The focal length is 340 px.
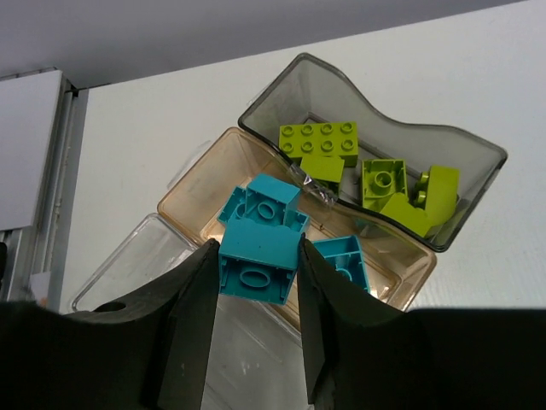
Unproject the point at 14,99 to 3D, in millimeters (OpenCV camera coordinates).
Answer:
(-290, -123, 369)

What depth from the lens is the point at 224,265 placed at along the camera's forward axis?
137mm

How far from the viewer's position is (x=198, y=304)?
9.9 cm

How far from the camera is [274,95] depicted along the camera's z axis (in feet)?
0.825

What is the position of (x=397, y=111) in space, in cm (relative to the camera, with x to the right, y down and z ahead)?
(11.0, -8.8, 29.7)

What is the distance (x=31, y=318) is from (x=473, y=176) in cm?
24.2

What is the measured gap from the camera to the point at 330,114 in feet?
0.948

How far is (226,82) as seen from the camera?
13.35 inches

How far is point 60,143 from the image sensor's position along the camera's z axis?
0.349 metres

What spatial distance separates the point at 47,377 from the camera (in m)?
0.039

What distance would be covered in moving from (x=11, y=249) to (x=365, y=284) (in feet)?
1.019

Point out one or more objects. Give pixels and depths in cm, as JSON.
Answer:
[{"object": "cyan brick", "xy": [254, 257], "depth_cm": 13.1}, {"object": "containers", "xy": [175, 195], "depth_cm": 22.6}]

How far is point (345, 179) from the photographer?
0.277m

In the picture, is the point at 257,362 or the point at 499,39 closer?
the point at 257,362

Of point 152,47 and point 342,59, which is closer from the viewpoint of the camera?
point 342,59

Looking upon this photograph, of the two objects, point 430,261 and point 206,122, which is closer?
point 430,261

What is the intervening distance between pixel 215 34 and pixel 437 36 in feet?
0.744

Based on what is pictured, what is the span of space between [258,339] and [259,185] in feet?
0.367
